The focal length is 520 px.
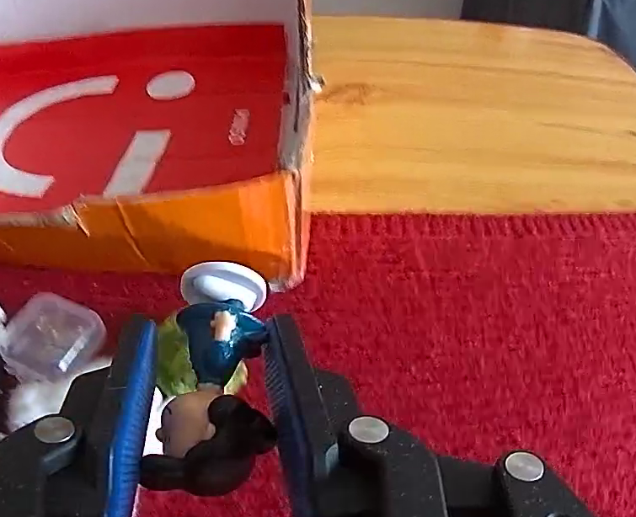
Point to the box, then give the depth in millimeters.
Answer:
[128, 133], 283 millimeters

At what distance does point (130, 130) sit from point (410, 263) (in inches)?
7.09

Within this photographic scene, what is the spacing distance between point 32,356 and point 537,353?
190 mm

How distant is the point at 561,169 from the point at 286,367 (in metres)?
0.25

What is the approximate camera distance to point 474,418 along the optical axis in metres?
0.17

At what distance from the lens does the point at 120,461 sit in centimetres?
7.2

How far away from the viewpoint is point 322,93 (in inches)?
13.13

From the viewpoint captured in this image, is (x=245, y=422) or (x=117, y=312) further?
(x=117, y=312)

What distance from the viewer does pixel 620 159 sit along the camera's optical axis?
0.973 ft

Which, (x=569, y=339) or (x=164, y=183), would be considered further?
(x=164, y=183)

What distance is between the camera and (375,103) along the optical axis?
1.069ft

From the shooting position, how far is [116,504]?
6.6 cm

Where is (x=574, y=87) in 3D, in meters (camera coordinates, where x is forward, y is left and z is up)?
(0.361, -0.210, 0.124)

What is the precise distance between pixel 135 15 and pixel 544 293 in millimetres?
311

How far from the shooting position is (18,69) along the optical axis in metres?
0.33

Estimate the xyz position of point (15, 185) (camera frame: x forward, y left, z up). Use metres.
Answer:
(0.243, 0.161, 0.037)

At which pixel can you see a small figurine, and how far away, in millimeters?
[211, 385], 106 millimeters

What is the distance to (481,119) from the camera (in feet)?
1.04

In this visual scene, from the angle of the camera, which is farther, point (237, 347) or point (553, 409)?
point (553, 409)
